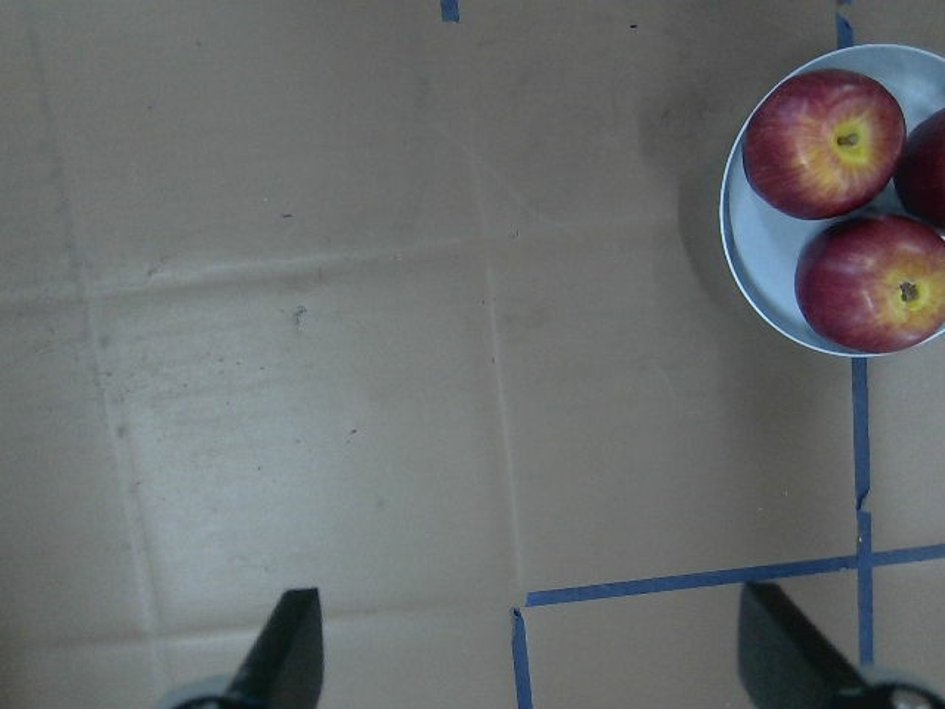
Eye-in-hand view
Q1. Robot, how far are your fingertips from the apple near (824, 139) (inches)? Digits only.
A1. 12.0

Q2. Does the plate near (762, 240) lie left or right of the jaws?
A2. right

